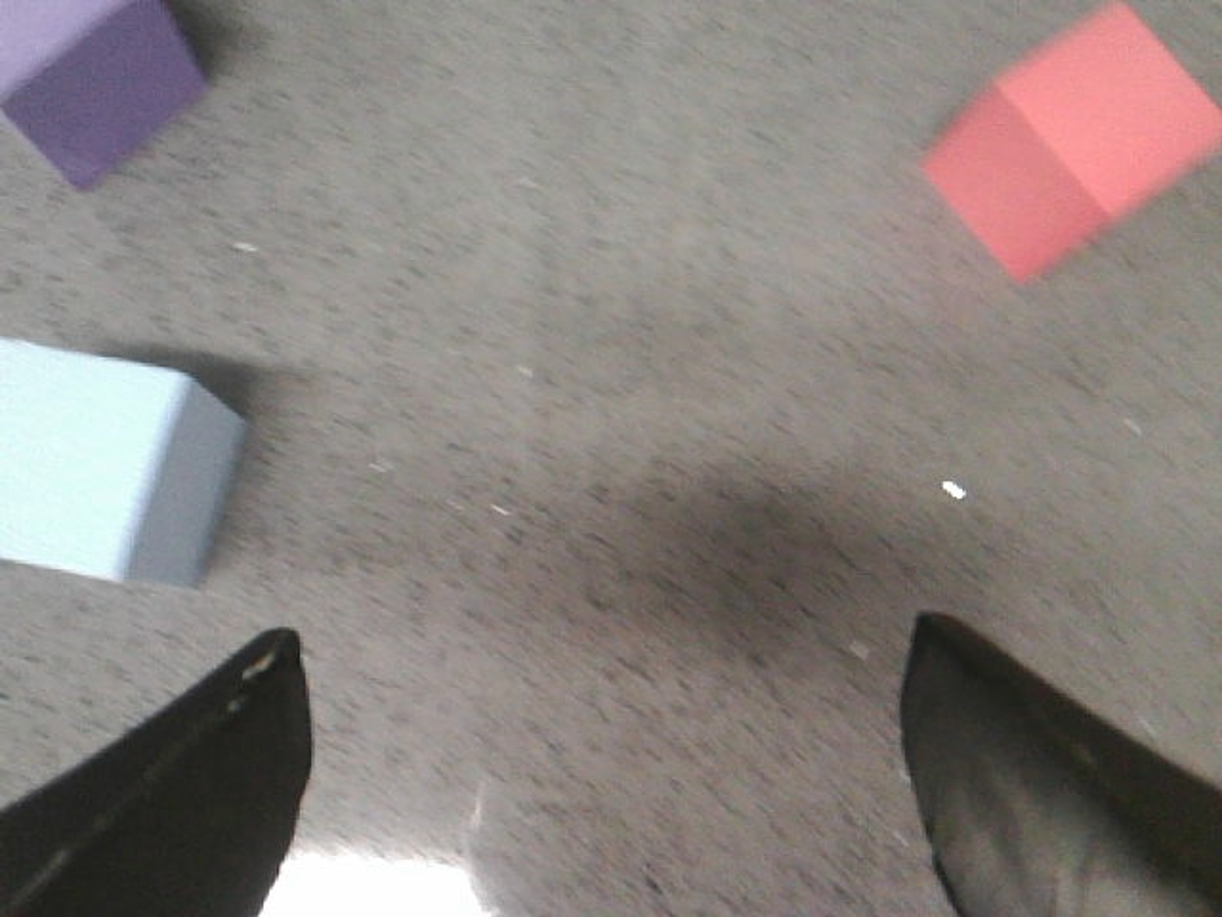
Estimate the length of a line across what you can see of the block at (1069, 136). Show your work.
Actual size ≈ 6.0 cm
Endpoints: (1018, 64), (1125, 213)
Size in pixels = sqrt((1125 - 1018)^2 + (213 - 64)^2) = 183 px
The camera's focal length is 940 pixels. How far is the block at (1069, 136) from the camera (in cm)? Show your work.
Depth = focal length * actual size / size in pixels = 940 * 6.0 / 183 = 30.8 cm
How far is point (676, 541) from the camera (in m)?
0.33
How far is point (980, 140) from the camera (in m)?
0.33
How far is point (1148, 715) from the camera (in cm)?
33.2
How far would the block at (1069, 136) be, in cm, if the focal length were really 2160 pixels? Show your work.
Depth = focal length * actual size / size in pixels = 2160 * 6.0 / 183 = 70.8 cm
